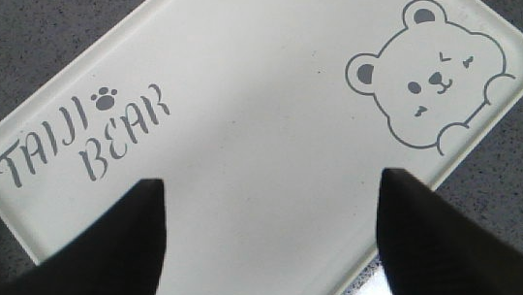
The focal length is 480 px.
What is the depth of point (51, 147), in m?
0.38
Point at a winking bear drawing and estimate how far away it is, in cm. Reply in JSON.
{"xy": [429, 80], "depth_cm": 37.6}
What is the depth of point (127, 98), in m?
0.39
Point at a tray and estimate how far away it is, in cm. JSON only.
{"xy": [311, 58], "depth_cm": 38.7}
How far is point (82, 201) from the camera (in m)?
0.36
